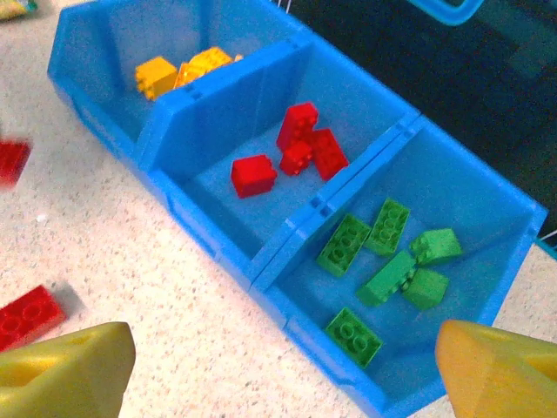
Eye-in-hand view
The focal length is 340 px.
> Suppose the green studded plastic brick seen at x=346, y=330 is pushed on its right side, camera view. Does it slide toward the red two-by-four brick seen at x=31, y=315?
yes
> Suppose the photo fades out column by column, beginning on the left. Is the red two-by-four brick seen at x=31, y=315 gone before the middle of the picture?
yes
